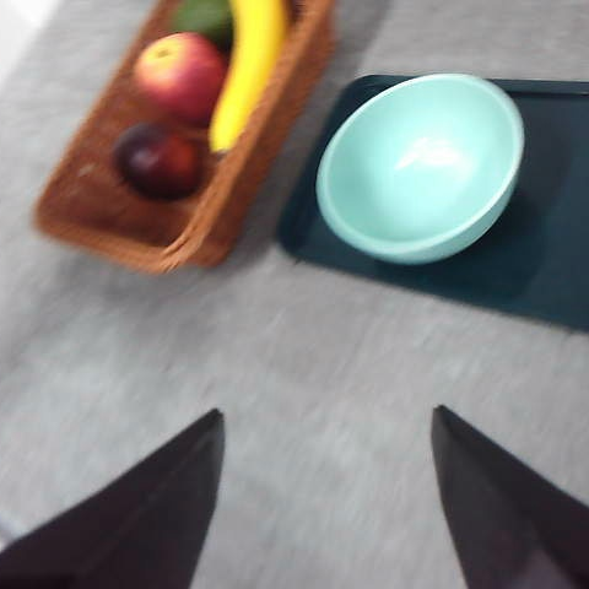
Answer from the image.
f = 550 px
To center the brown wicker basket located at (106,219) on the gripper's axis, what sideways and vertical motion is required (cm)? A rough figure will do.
20cm left; 5cm down

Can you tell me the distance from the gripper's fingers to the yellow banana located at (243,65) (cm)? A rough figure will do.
approx. 39cm

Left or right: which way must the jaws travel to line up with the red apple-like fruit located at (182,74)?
left

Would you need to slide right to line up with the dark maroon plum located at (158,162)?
no

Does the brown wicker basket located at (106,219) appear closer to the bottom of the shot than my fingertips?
no

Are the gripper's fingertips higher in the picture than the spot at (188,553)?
yes

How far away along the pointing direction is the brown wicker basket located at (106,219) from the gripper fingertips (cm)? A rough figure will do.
approx. 38cm

